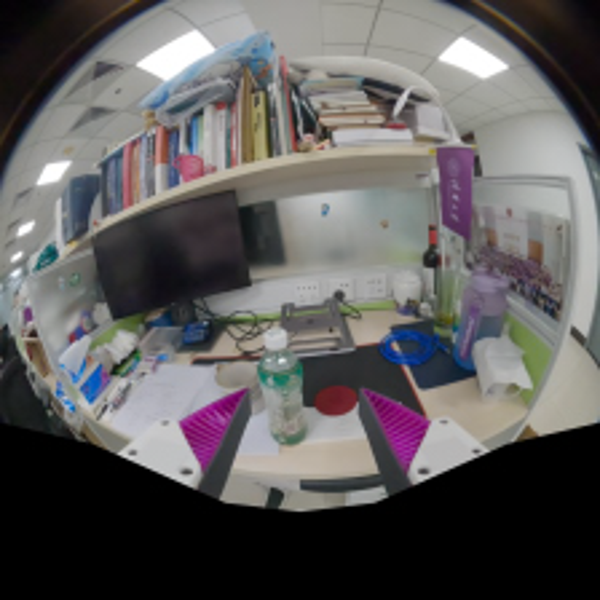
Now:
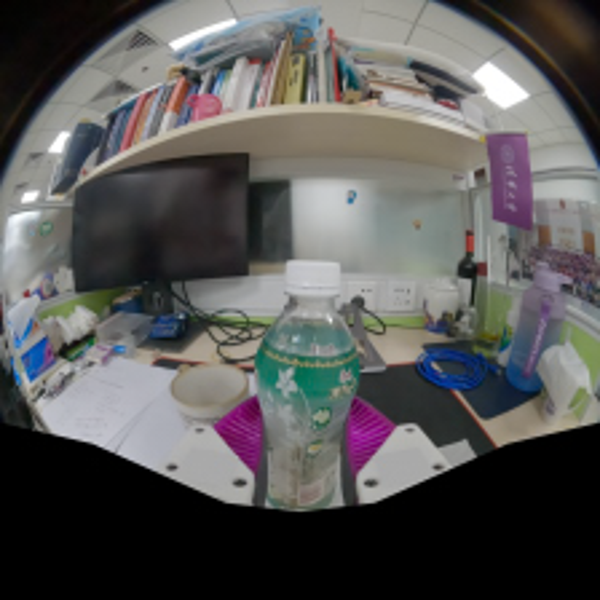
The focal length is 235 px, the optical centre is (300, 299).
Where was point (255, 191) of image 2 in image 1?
[246, 215]
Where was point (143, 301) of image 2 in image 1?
[171, 315]
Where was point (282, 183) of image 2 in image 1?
[268, 203]
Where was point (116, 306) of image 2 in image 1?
[149, 323]
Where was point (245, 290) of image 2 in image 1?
[250, 295]
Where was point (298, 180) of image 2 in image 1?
[281, 200]
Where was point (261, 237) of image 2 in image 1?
[256, 251]
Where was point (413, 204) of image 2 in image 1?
[380, 207]
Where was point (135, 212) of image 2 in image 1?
[152, 251]
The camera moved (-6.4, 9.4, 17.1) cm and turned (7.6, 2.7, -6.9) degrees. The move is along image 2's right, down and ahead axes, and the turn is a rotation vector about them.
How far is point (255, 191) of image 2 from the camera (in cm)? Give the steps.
Match in image 1: (246, 215)
Lens distortion: too large to triangulate
Depth ≈ 59.1 cm
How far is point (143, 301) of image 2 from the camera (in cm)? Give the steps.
Match in image 1: (171, 315)
Lens distortion: too large to triangulate
Depth ≈ 57.2 cm
